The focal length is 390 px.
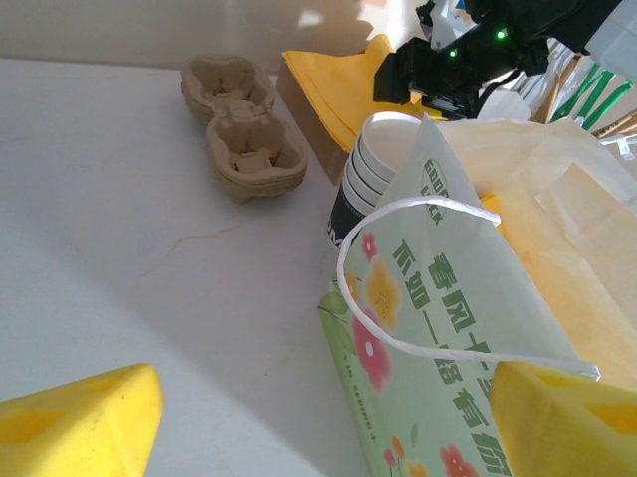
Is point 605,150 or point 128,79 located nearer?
point 605,150

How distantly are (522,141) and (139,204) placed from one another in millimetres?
377

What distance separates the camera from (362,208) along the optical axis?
1.260ft

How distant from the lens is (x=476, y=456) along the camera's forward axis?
0.209 m

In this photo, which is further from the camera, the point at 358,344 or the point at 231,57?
the point at 231,57

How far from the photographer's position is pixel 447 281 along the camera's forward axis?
0.697 feet

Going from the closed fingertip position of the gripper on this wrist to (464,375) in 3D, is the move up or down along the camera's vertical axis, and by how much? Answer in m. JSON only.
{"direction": "down", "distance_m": 0.038}

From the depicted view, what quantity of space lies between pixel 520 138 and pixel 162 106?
0.446 meters

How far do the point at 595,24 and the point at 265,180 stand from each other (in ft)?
1.006

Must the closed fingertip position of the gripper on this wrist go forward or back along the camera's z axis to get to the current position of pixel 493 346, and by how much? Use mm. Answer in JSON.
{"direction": "forward", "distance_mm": 91}

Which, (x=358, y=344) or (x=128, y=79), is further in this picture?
(x=128, y=79)

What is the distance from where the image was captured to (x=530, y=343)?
16.5 cm

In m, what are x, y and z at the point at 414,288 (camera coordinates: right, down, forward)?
(0.059, 0.031, 0.242)

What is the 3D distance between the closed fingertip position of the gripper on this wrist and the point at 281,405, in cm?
29.3

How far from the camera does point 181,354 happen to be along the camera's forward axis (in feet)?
1.177

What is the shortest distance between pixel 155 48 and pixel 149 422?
0.604 metres

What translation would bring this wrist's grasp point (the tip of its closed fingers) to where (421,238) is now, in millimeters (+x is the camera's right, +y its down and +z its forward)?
(59, -35, 138)

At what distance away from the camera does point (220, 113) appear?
1.487 ft

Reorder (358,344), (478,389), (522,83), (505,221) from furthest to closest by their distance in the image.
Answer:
(522,83) → (358,344) → (505,221) → (478,389)

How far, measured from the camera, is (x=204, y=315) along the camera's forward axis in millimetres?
384

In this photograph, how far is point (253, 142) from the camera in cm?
47.3

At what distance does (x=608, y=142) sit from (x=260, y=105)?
16.88 inches

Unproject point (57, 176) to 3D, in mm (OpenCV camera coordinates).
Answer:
(-286, -67, 423)

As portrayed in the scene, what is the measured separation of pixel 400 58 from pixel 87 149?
37.8cm

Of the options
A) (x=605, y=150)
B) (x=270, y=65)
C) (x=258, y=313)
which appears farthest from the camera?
(x=270, y=65)

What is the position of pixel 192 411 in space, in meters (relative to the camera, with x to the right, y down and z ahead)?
(-0.109, 0.150, 0.336)

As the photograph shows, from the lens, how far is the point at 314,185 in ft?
1.697
